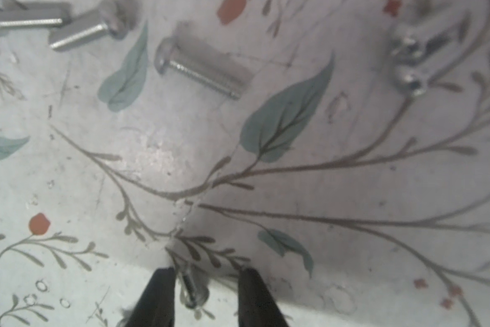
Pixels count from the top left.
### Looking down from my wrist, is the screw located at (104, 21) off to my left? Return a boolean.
True

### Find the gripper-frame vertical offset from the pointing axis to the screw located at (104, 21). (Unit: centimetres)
7.8 up

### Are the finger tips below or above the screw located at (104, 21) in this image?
Below

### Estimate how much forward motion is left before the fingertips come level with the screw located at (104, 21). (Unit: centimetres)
1.5

